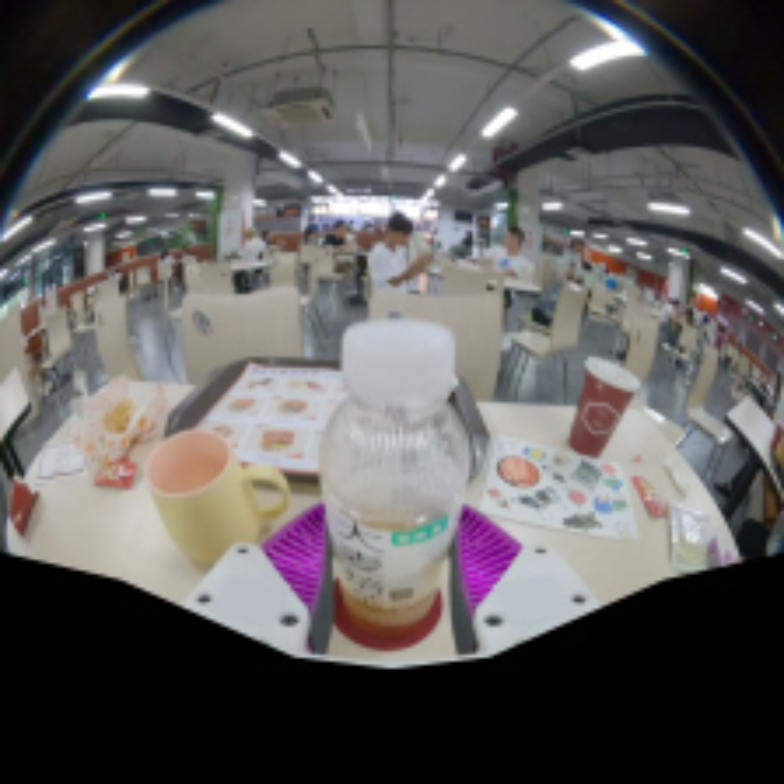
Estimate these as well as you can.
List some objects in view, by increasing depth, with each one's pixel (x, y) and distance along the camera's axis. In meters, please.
1. yellow mug: [201, 491], 0.175 m
2. red paper cup: [610, 390], 0.320 m
3. dark serving tray: [197, 404], 0.391 m
4. beige chair: [218, 330], 0.673 m
5. beige chair: [474, 320], 0.746 m
6. beige chair: [642, 348], 1.073 m
7. beige chair: [456, 281], 1.595 m
8. beige chair: [565, 330], 1.694 m

